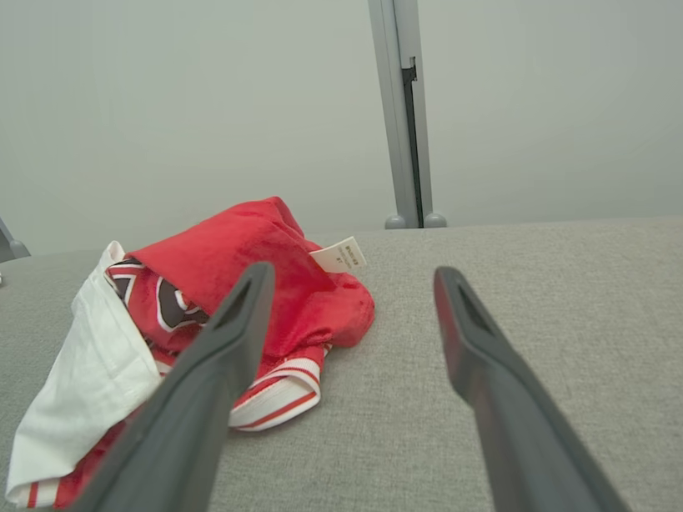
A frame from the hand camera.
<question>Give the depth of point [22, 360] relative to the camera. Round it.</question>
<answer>34 cm</answer>
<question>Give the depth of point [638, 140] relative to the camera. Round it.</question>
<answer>56 cm</answer>
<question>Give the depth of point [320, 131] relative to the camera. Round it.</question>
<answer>68 cm</answer>
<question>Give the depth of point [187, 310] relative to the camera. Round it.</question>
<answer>22 cm</answer>
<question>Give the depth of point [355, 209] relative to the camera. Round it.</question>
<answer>74 cm</answer>
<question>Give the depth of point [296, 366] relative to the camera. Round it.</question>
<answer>24 cm</answer>
